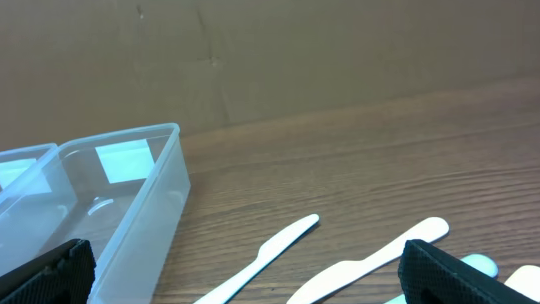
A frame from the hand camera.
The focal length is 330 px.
The lateral move that lines the hand up with the white knife at [430, 229] is 181 mm to the right.
From the viewpoint of this photo, the white knife at [430, 229] is 312 mm away.
